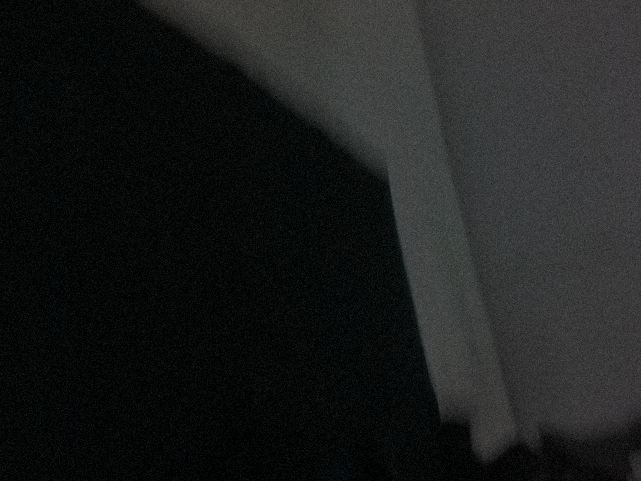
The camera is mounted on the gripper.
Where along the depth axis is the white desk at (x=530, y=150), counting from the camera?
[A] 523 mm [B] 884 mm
B

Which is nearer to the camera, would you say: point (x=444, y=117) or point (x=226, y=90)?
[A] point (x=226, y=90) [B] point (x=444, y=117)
A

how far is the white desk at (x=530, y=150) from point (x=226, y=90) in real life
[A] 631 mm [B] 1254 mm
A

